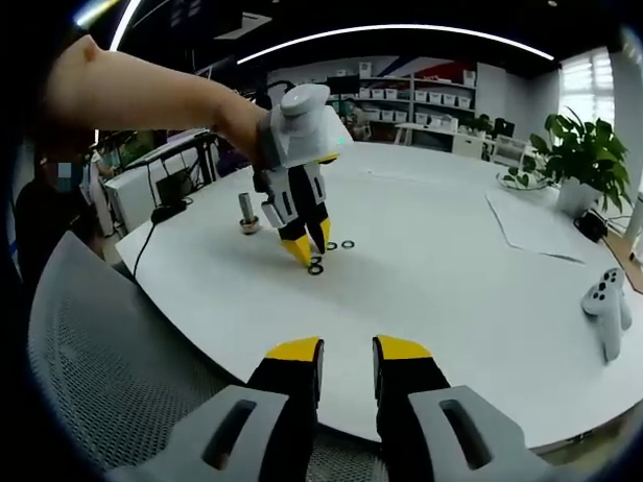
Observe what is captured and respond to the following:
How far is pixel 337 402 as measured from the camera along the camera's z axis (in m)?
0.14

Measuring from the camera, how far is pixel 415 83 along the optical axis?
370.3 centimetres

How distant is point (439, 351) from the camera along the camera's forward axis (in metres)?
0.17

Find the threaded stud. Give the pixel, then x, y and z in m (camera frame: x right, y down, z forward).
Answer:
(246, 214), at (-0.128, -0.045, 0.361)

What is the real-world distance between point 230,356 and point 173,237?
1.079ft

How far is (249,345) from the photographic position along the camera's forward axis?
0.19 m

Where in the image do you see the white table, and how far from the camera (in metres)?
(439, 284), 0.235 metres

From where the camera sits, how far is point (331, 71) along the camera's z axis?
4380 mm

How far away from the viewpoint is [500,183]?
539mm

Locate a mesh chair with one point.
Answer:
(116, 378)

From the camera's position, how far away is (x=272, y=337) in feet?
0.65

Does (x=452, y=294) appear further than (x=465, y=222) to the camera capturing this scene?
No

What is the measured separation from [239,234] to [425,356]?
356mm

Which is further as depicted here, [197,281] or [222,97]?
[197,281]

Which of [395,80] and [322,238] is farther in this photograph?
[395,80]

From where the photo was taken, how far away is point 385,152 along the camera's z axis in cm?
85.8

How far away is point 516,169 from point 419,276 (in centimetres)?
61.5

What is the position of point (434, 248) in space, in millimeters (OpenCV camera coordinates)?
(166, 12, 294)

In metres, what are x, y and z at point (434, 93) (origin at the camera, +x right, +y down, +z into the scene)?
(2.433, -3.300, 3.590)

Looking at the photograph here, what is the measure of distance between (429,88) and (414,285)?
5325 mm
